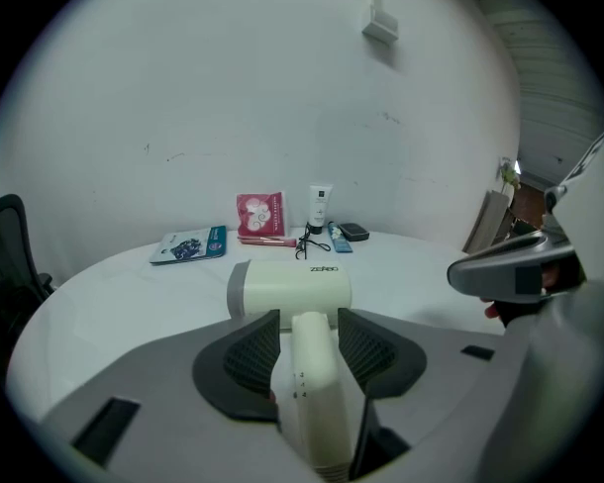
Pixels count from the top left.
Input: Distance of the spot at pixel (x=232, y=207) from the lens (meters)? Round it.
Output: Roughly 0.32 m from the viewpoint.
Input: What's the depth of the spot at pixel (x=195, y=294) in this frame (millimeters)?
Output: The spot at pixel (x=195, y=294) sits about 187 mm away.
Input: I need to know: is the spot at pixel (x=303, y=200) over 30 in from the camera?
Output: no
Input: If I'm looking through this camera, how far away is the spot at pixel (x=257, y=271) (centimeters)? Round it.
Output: Roughly 14 cm from the viewpoint.
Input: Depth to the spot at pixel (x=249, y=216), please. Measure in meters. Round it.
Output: I'd say 0.31 m.
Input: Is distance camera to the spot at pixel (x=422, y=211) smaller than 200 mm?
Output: no
